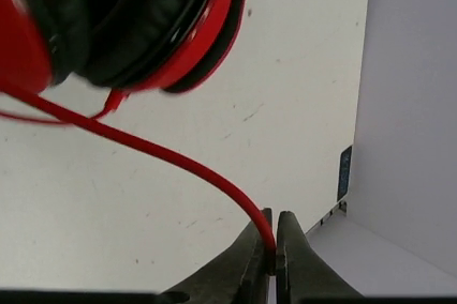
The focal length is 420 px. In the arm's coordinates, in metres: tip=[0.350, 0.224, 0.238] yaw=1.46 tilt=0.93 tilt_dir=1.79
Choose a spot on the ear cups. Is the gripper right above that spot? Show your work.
Ear cups: pixel (152, 1)
Where the gripper would land: (8, 64)
Error right in the picture ≈ 0.010 m
Error up in the picture ≈ 0.060 m
Picture right, in the arm's axes = (cos(yaw), sin(yaw)) = (cos(1.46), sin(1.46)) = (0.111, 0.994)
Picture up, in the arm's axes = (-sin(yaw), cos(yaw)) = (-0.994, 0.111)
Move = error right × picture right + error up × picture up = 0.010 × (0.111, 0.994) + 0.060 × (-0.994, 0.111) = (-0.059, 0.017) m
Target = tip + move = (0.350, 0.224) + (-0.059, 0.017) = (0.291, 0.241) m
Length of the move = √((-0.059)² + 0.017²) = 0.061 m
Lined up (within 0.02 m)? 0.061 ≥ 0.02, so no
